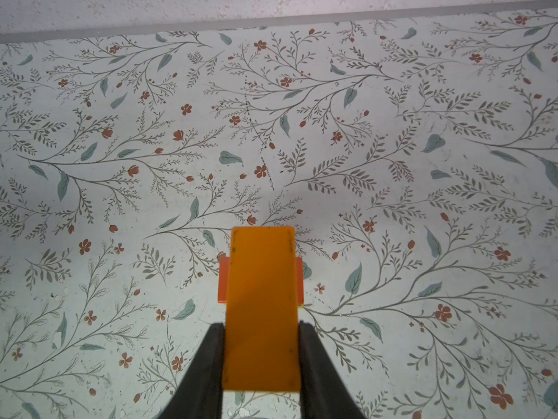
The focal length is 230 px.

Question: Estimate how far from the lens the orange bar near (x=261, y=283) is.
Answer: It's about 9.4 cm away.

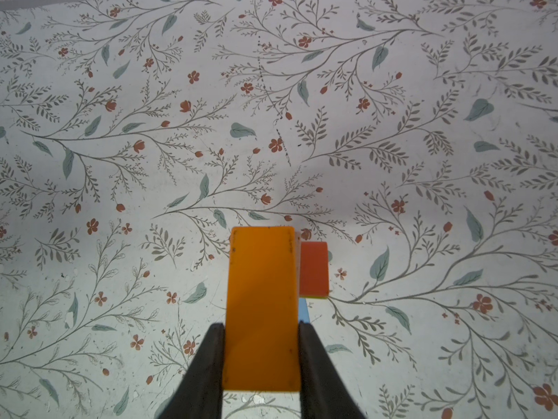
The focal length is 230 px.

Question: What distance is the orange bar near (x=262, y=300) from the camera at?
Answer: The orange bar near (x=262, y=300) sits about 9.2 cm away.

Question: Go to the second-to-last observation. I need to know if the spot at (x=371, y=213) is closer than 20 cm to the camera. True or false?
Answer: False.

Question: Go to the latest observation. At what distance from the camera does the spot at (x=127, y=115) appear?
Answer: 28.7 cm from the camera.

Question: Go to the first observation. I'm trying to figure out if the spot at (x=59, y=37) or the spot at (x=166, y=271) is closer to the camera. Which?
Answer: The spot at (x=166, y=271) is nearer.

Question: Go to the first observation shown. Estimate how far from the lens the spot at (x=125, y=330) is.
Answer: Somewhere near 25.0 cm.

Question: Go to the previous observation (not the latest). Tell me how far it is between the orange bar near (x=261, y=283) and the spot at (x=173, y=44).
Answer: I'd say 41.0 cm.

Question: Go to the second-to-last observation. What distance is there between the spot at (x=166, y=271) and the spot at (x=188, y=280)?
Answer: It comes to 2.8 cm.

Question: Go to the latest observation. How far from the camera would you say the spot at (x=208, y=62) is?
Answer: About 29.4 cm.

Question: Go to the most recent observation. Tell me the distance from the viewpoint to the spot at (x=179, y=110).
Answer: 28.4 cm or so.

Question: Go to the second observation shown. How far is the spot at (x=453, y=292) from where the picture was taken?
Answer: Estimated at 23.2 cm.

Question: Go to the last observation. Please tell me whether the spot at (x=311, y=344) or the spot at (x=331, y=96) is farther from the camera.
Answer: I'd go with the spot at (x=331, y=96).

